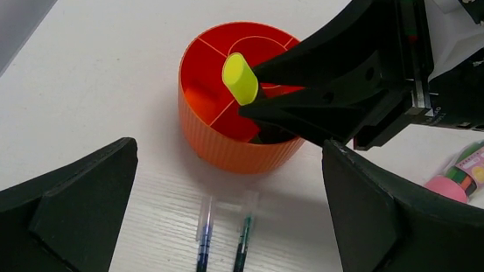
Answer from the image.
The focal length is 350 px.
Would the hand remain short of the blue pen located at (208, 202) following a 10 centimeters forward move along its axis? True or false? false
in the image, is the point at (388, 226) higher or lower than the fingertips Lower.
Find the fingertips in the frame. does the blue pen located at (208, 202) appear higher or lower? Lower.
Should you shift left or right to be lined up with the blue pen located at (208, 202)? Left.
